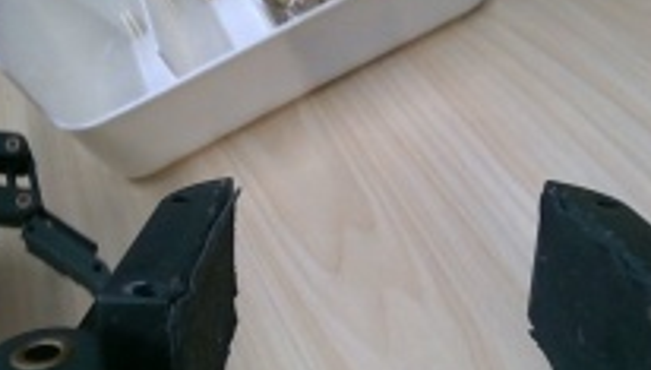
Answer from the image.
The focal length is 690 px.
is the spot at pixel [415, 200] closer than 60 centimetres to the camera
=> Yes.
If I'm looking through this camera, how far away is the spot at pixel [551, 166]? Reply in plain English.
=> 27.6 centimetres or so.
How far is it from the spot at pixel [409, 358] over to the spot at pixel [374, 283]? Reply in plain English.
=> approx 3.5 centimetres
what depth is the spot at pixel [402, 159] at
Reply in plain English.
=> Looks like 30.2 centimetres.
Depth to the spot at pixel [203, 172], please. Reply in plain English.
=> Close to 33.8 centimetres.
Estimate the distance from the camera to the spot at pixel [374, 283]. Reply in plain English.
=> Somewhere near 26.9 centimetres.
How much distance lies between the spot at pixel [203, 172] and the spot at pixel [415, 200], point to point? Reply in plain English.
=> It comes to 11.1 centimetres.
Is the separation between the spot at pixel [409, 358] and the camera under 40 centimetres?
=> Yes.
